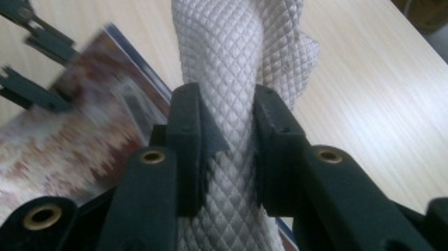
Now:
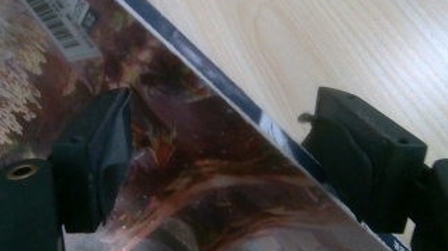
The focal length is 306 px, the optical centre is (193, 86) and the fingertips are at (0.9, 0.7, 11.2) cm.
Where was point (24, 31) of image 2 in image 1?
[120, 126]
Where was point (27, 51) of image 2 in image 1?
[115, 135]
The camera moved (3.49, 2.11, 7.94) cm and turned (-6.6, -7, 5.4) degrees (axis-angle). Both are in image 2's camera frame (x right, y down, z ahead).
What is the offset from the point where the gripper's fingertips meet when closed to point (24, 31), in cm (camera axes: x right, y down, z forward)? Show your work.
Same point in image 1: (120, 126)
Lens distortion: small
Without the rotation = (120, 126) rotated by (6.6, 7, -5.4) degrees = (161, 95)
Disparity in x = 161 - 24 = 137 px
Pixels from centre = 161 - 193 = -32 px
Depth = (focal length × move right - pixels from centre × move ahead) / disparity = (306 × 3.49 - (-32) × 7.94) / 137 = (1067.94 - (-254.08)) / 137 = 1322.02 / 137 = 9.6 cm
Right of the camera = (x - centre x) × depth / focal length = (24 - 193) × 9.6 / 306 = -5.3 cm
Down from the camera = (y - centre y) × depth / focal length = (31 - 86) × 9.6 / 306 = -1.7 cm
From the fingertips = (right, down, depth) - fingertips = (-5.3, -1.7, 9.6) - (0.9, 0.7, 11.2) = (-6.2, -2.4, -1.6) cm
Would the fingertips close on that exact spot? no
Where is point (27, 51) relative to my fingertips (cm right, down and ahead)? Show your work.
Same point in image 1: (115, 135)
Lens distortion: small
Without the rotation = (115, 135) rotated by (6.6, 7, -5.4) degrees = (158, 104)
Disparity in x = 158 - 27 = 131 px
Pixels from centre = 158 - 193 = -35 px
Depth = (focal length × move right - pixels from centre × move ahead) / disparity = (306 × 3.49 - (-35) × 7.94) / 131 = (1067.94 - (-277.9)) / 131 = 1345.84 / 131 = 10.3 cm
Right of the camera = (x - centre x) × depth / focal length = (27 - 193) × 10.3 / 306 = -5.6 cm
Down from the camera = (y - centre y) × depth / focal length = (51 - 86) × 10.3 / 306 = -1.2 cm
From the fingertips = (right, down, depth) - fingertips = (-5.6, -1.2, 10.3) - (0.9, 0.7, 11.2) = (-6.5, -1.9, -0.9) cm
Would the fingertips close on that exact spot? no
